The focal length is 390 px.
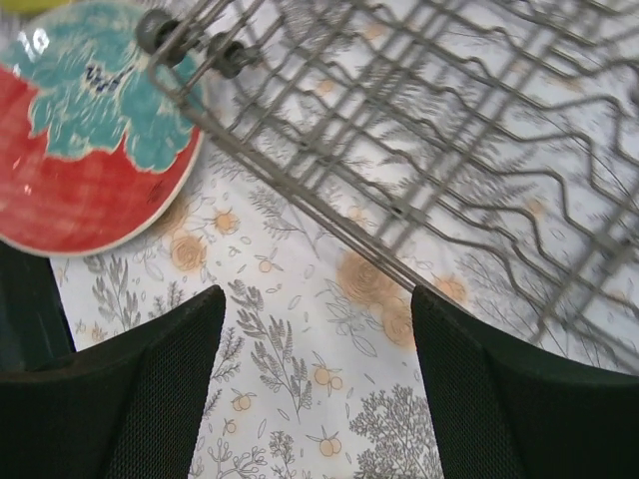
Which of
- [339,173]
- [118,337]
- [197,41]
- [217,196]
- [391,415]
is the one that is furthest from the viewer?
[217,196]

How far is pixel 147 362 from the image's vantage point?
0.08 metres

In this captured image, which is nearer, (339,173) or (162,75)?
(339,173)

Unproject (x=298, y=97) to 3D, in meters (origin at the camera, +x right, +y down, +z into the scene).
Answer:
(-0.017, -0.116, 0.309)

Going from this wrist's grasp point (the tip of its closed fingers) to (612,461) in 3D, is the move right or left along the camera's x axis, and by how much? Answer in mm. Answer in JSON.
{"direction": "right", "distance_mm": 40}

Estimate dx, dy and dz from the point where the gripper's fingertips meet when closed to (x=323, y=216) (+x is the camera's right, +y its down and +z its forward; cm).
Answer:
(0.4, -3.8, 12.3)

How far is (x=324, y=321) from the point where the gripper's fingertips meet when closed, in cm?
13.7

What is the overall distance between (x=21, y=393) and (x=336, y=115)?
27.9 cm

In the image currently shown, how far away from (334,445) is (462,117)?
250 millimetres

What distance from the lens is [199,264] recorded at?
303 mm

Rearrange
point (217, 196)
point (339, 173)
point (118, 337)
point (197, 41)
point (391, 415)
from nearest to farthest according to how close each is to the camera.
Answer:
1. point (118, 337)
2. point (197, 41)
3. point (391, 415)
4. point (339, 173)
5. point (217, 196)

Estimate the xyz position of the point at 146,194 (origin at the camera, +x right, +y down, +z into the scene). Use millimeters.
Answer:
(-133, -38, 299)

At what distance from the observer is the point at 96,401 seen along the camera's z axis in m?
0.07

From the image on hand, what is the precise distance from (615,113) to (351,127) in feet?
0.60

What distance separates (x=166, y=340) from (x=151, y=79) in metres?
0.18

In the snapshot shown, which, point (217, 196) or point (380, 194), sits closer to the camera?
point (380, 194)

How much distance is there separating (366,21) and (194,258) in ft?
0.76

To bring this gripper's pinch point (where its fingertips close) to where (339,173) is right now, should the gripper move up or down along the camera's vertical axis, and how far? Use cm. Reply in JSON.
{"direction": "up", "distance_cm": 7.1}

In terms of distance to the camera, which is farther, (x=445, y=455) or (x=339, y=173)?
(x=339, y=173)

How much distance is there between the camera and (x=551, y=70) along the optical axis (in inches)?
10.97

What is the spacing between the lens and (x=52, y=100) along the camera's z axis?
335 mm

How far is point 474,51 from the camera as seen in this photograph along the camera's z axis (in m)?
0.29

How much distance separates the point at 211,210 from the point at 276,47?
14.4 centimetres

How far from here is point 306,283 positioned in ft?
0.94

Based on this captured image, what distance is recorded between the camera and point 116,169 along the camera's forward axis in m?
0.31

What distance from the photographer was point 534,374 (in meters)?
0.07

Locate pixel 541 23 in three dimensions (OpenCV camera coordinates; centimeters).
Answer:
(16.3, -16.2, 28.5)
